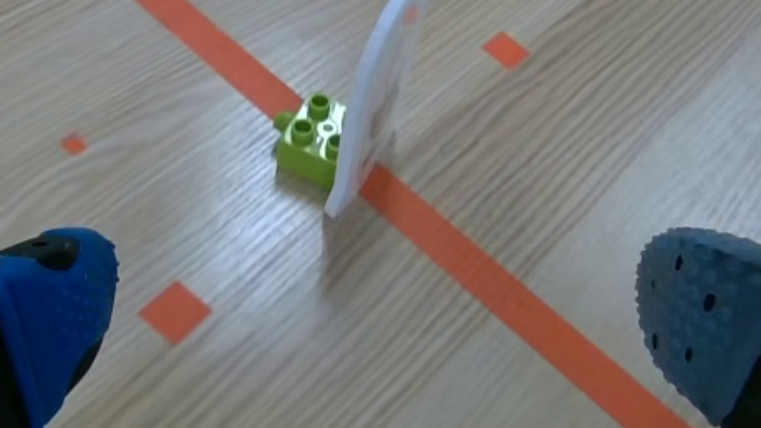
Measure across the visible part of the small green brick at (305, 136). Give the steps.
Actual span: about 3.5 cm
Opposite edges: (299, 177), (313, 95)
Apparent span = sqrt((313 - 299)^2 + (177 - 95)^2) = 83 px
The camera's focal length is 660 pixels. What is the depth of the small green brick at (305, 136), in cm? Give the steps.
Depth = focal length * actual span / apparent span = 660 * 3.5 / 83 = 27.8 cm
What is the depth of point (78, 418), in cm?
22.4
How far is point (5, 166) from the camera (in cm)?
26.8
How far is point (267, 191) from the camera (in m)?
0.277
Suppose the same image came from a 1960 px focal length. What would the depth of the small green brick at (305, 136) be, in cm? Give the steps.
Depth = focal length * actual span / apparent span = 1960 * 3.5 / 83 = 82.7 cm
